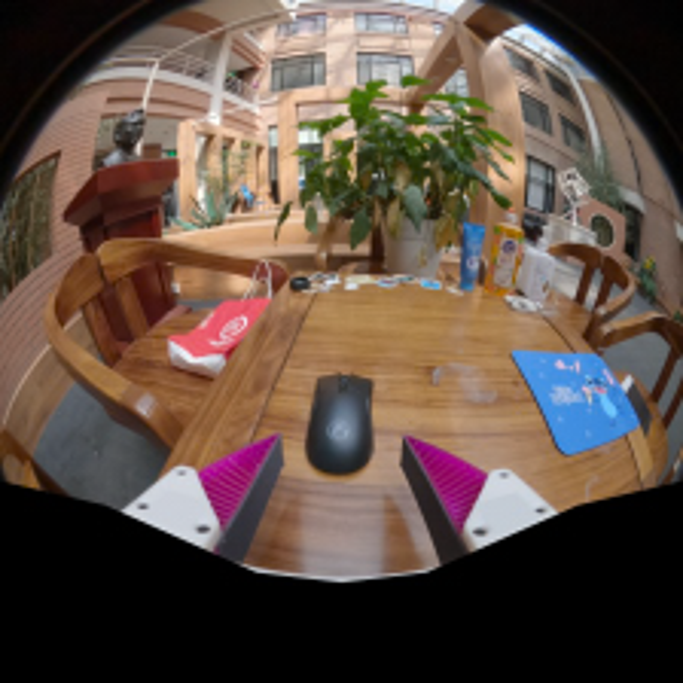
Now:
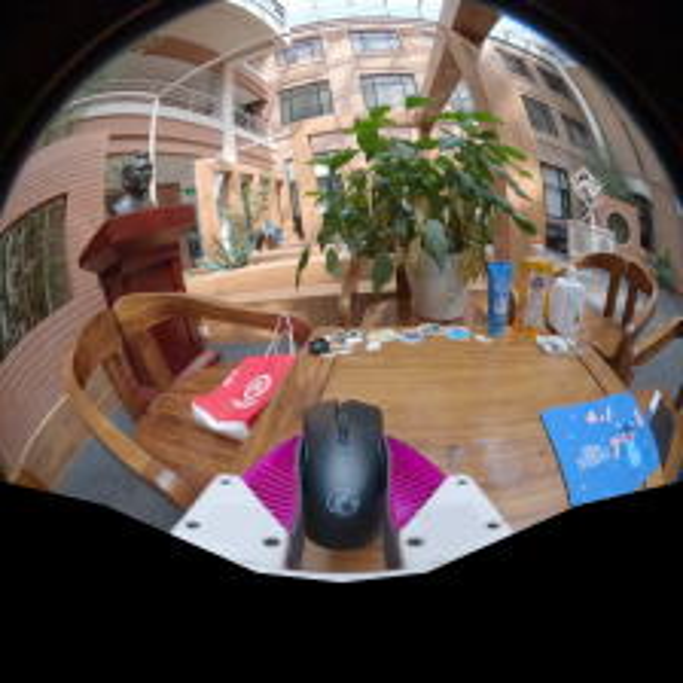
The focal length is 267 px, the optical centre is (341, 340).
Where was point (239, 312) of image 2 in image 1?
[218, 257]
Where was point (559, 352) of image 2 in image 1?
[527, 310]
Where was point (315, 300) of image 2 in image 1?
[289, 258]
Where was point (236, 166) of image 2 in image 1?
[219, 129]
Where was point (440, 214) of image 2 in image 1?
[421, 184]
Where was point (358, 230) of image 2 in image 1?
[339, 190]
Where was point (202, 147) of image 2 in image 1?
[189, 110]
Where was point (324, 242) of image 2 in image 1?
[305, 199]
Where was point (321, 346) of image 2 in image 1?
[302, 283]
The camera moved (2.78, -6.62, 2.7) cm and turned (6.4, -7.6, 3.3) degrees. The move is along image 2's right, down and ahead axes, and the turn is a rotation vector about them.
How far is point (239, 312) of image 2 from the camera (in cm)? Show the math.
Match in image 1: (218, 257)
Lens distortion: too large to triangulate
Estimated depth ≈ 80.4 cm
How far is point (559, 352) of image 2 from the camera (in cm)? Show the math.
Match in image 1: (527, 310)
Lens distortion: too large to triangulate
Estimated depth ≈ 40.9 cm
